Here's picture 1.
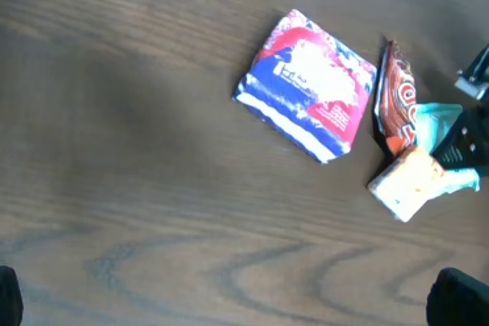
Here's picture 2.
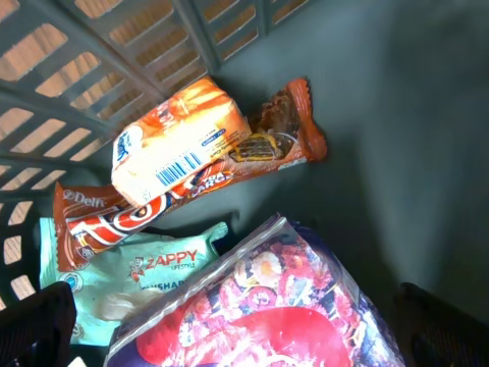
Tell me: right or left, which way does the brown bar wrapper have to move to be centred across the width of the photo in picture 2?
right

